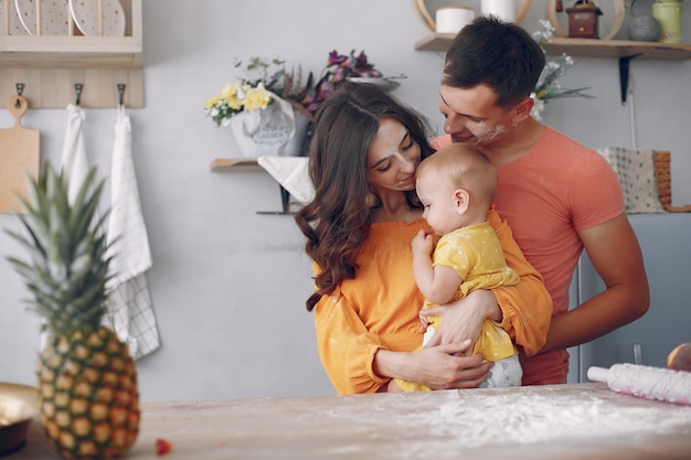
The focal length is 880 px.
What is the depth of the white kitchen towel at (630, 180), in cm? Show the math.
Endpoints: (595, 149), (664, 211)
True size ≈ 31.8 cm
Size in pixels = √((664 − 595)² + (211 − 149)²) = 93 px
Distance = focal length × true size / size in pixels = 880 × 31.8 / 93 = 300.9 cm
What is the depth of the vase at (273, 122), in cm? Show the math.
Endpoints: (228, 126), (307, 126)
True size ≈ 26.3 cm
Size in pixels = 307 − 228 = 79 px
Distance = focal length × true size / size in pixels = 880 × 26.3 / 79 = 293.0 cm
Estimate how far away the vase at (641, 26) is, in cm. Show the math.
Endpoints: (627, 29), (660, 29)
True size ≈ 12.9 cm
Size in pixels = 660 − 627 = 33 px
Distance = focal length × true size / size in pixels = 880 × 12.9 / 33 = 344.0 cm
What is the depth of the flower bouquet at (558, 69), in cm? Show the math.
Endpoints: (541, 19), (540, 121)
True size ≈ 37.6 cm
Size in pixels = √((541 − 540)² + (121 − 19)²) = 102 px
Distance = focal length × true size / size in pixels = 880 × 37.6 / 102 = 324.4 cm
